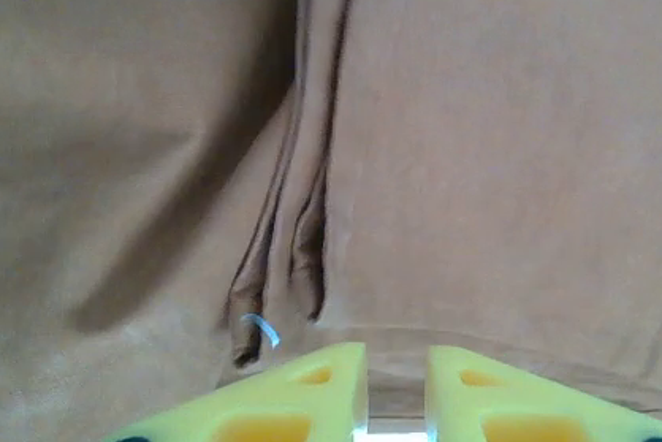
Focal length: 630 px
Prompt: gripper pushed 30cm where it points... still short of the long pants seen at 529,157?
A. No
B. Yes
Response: A

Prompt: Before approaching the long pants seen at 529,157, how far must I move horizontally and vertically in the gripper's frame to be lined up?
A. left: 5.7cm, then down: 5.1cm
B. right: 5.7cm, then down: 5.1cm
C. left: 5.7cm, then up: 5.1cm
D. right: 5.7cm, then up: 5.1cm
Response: B

